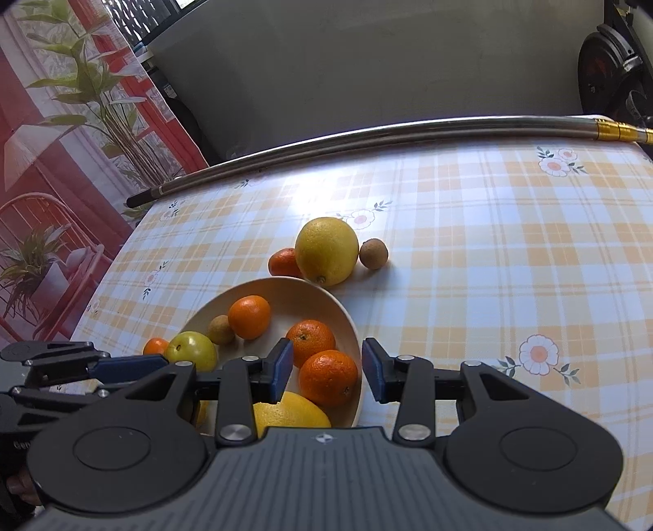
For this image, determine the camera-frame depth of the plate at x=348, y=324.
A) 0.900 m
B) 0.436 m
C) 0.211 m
C) 0.211 m
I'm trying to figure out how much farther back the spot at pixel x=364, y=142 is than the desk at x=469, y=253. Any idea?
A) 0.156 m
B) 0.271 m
A) 0.156 m
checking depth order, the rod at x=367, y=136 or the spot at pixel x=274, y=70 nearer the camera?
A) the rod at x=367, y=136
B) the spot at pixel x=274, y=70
A) the rod at x=367, y=136
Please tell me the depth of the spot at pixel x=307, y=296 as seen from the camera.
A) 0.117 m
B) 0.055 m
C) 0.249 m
C) 0.249 m
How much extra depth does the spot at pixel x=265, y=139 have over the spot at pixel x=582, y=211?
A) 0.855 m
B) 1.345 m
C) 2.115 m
B) 1.345 m
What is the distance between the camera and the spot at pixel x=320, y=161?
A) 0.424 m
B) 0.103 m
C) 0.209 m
A) 0.424 m
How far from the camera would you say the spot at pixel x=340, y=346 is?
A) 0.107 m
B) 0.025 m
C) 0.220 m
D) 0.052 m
C) 0.220 m
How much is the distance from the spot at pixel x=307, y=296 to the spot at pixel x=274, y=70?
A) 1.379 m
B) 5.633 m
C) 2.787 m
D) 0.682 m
A) 1.379 m
